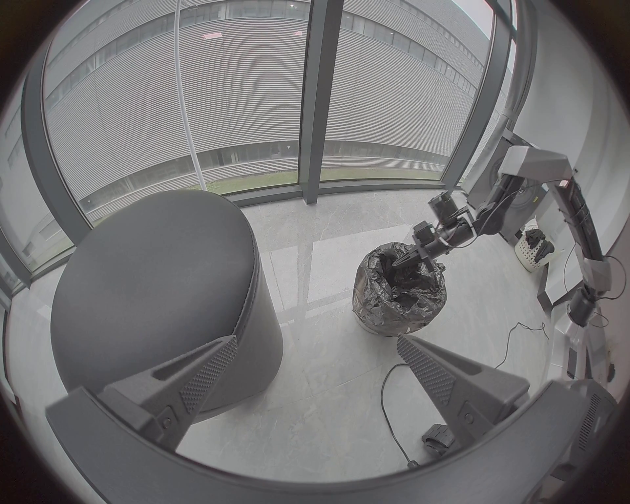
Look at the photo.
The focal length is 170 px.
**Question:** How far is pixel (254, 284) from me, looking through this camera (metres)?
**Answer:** 0.139 metres.

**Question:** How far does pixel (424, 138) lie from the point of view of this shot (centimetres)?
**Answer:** That's 97.7 centimetres.

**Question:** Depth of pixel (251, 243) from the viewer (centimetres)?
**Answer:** I'd say 16.3 centimetres.

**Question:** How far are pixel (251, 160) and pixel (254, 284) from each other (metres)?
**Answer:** Looks like 0.864 metres.

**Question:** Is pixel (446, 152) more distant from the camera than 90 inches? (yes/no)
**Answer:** no

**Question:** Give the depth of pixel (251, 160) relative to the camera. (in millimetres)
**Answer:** Looks like 785 millimetres.

